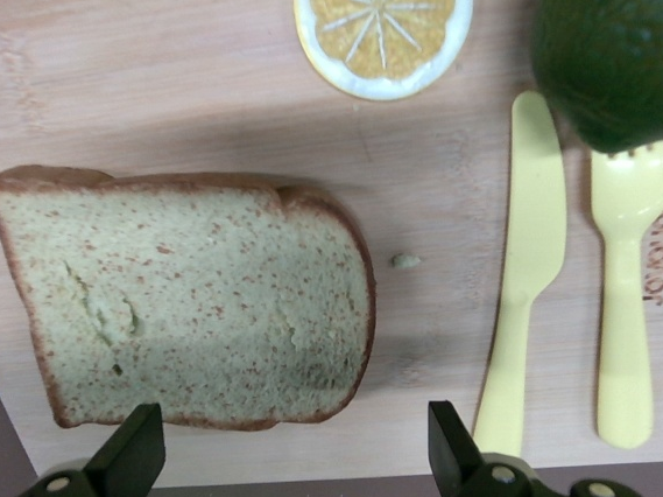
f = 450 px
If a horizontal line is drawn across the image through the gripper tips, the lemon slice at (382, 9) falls above it.
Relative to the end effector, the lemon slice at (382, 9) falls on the right.
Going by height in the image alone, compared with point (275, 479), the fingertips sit higher.
